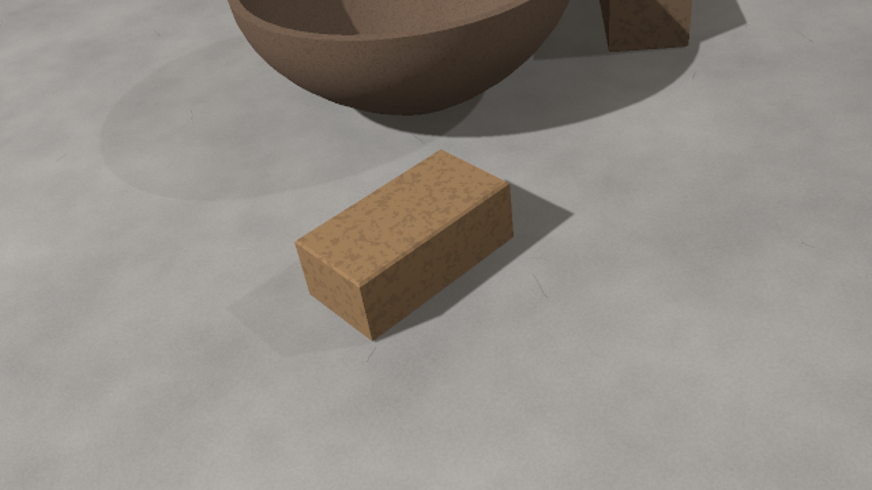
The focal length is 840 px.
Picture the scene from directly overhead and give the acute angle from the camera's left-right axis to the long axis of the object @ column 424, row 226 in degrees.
43

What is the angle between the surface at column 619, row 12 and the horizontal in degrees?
90

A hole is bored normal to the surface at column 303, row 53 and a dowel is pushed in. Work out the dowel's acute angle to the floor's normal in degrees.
82

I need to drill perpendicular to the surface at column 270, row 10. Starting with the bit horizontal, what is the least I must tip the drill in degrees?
26

